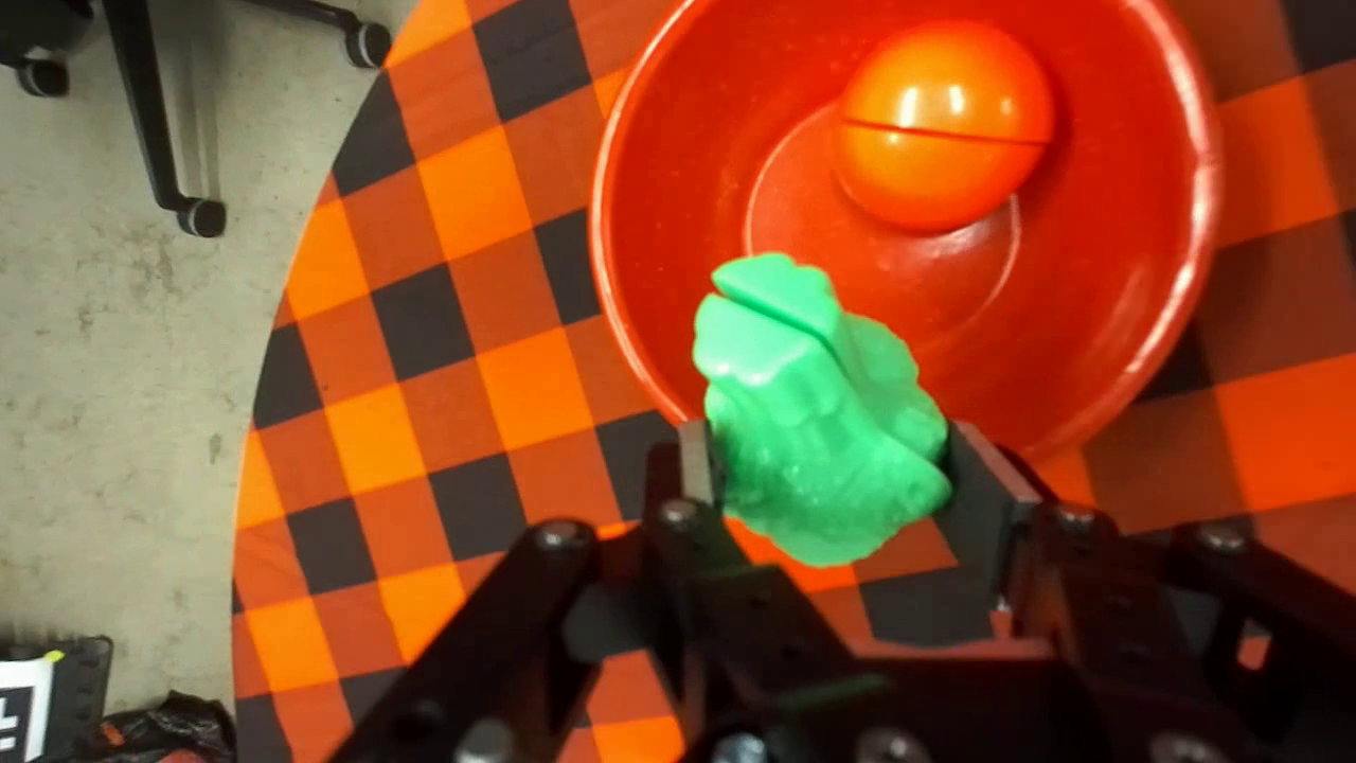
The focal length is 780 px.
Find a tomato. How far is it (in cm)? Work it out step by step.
Pixel: (944, 126)
Opposite edges: (868, 59), (1012, 193)
Size in the image = √((1012 - 868)² + (193 - 59)²) = 197 px
Real size ≈ 5.5 cm
Distance = focal length × real size / size in the image = 780 × 5.5 / 197 = 21.8 cm
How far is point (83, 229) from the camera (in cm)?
131.2
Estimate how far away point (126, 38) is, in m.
1.042
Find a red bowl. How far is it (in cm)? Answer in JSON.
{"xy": [662, 213], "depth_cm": 25.1}
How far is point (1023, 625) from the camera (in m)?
0.129
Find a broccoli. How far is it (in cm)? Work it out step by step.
Pixel: (827, 423)
Opposite edges: (796, 263), (852, 561)
Size in the image = √((852 - 796)² + (561 - 263)²) = 303 px
Real size ≈ 5.9 cm
Distance = focal length × real size / size in the image = 780 × 5.9 / 303 = 15.2 cm
